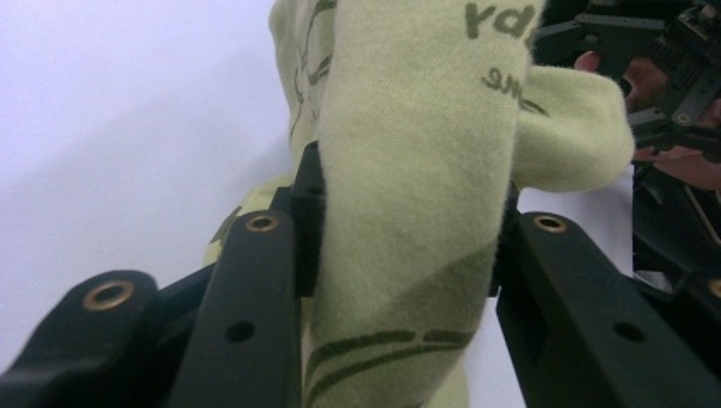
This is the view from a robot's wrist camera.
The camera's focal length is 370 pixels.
### Determine the distance from the surface at 218,221 to the garment at 408,170. Report lengths in millimetres.
142 millimeters

### Give the depth of the garment at 408,170 relative to the camera. Report lengths in millimetres.
73 millimeters

### Now determine: the surface at 65,235 or the surface at 720,102, which is farther from the camera?
the surface at 720,102

### Estimate depth: the surface at 218,221. Report lengths in millimetres.
188 millimeters

### How much more depth does the surface at 179,181 have than the surface at 521,276 in millimetres?
118 millimeters

